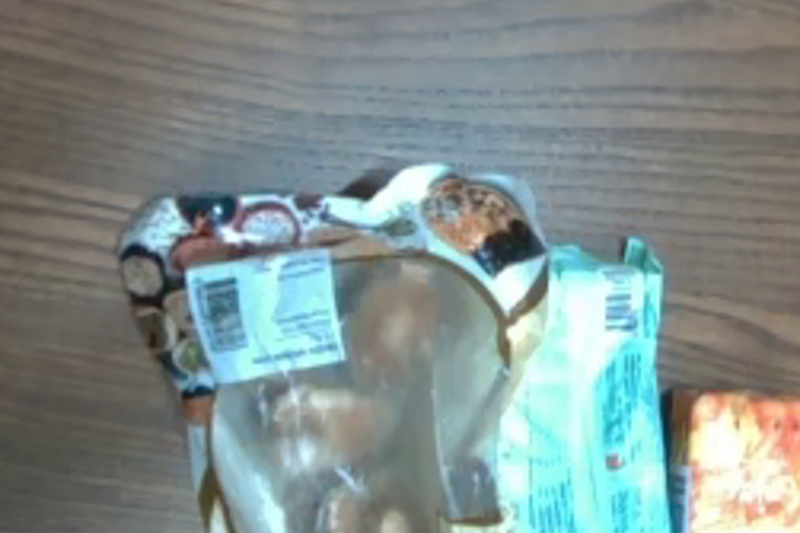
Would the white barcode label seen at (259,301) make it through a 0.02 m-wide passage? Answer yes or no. No
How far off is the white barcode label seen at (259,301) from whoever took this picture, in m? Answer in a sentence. The distance from the camera to the white barcode label seen at (259,301) is 0.338 m.
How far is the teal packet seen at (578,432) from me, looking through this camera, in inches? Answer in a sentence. Measured from the camera, the teal packet seen at (578,432) is 14.8 in away.
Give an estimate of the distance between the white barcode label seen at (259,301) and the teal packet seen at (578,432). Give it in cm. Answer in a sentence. The distance from the white barcode label seen at (259,301) to the teal packet seen at (578,432) is 12.6 cm.
